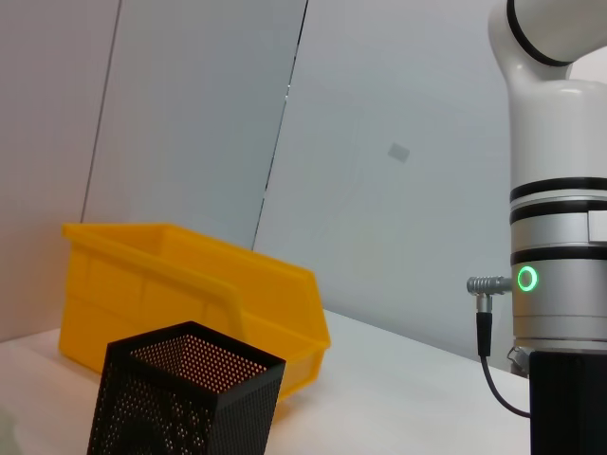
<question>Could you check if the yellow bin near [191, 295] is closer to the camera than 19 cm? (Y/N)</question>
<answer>N</answer>
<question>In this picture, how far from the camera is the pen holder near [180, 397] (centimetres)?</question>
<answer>28.5</answer>
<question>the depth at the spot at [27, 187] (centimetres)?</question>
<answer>50.9</answer>
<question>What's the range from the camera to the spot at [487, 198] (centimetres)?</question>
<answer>84.9</answer>
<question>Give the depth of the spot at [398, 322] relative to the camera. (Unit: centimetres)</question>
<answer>89.8</answer>
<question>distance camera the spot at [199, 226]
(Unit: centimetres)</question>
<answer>79.1</answer>
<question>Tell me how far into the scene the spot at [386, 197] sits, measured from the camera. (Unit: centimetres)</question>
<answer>89.3</answer>
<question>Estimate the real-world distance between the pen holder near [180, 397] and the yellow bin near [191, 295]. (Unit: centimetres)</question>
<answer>17.1</answer>
